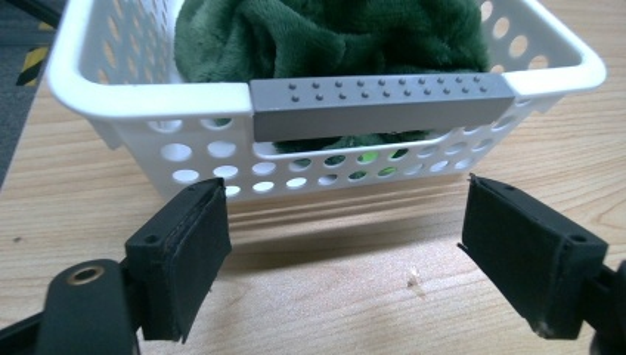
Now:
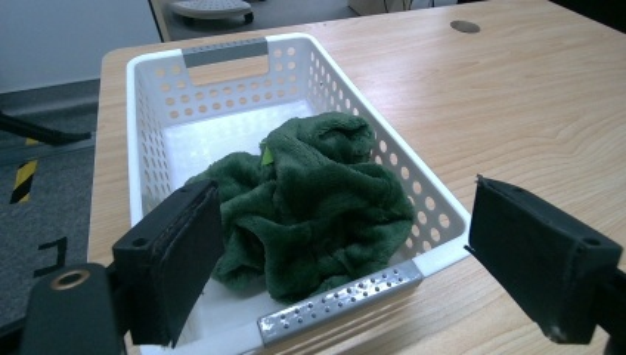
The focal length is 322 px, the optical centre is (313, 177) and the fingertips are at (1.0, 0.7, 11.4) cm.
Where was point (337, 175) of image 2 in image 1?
out of view
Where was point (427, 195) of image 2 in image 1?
[517, 35]
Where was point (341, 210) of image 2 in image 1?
[394, 23]
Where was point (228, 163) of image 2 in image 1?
out of view
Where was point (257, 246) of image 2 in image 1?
[266, 58]
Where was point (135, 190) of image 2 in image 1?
out of view
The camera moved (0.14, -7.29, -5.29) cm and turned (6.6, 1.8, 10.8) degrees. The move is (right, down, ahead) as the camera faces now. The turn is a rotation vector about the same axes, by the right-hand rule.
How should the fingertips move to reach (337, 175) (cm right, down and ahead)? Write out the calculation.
Same point in image 1: out of view, so can't triangulate
Estimated depth ≈ 18.4 cm
Right of the camera = (x − centre x) × depth ÷ focal length = (337 − 313) × 18.4 ÷ 322 = 1.4 cm
Down from the camera = (y − centre y) × depth ÷ focal length = (175 − 177) × 18.4 ÷ 322 = -0.1 cm
From the fingertips = (right, down, depth) − fingertips = (1.4, -0.1, 18.4) − (1.0, 0.7, 11.4) = (0.4, -0.8, 7.0) cm
Is that point where the fingertips would close? no
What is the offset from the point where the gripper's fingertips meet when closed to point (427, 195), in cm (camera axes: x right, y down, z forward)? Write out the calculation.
Same point in image 1: (517, 35)
Lens distortion: small
Corrected for the turn = (517, 35) rotated by (-6.6, -1.8, -10.8) degrees = (469, 47)
Parallax in y = 47 − 195 = -148 px
Pixels from centre = 47 − 177 = -130 px
Depth = (focal length × move down − pixels from centre × move ahead) ÷ parallax = (322 × (-7.29) − (-130) × (-5.29)) ÷ (-148) = (-2347.38 − 687.7) ÷ (-148) = -3035.08 ÷ (-148) = 20.5 cm
Right of the camera = (x − centre x) × depth ÷ focal length = (427 − 313) × 20.5 ÷ 322 = 7.3 cm
Down from the camera = (y − centre y) × depth ÷ focal length = (195 − 177) × 20.5 ÷ 322 = 1.1 cm
From the fingertips = (right, down, depth) − fingertips = (7.3, 1.1, 20.5) − (1.0, 0.7, 11.4) = (6.3, 0.4, 9.1) cm
Is that point where the fingertips would close? no
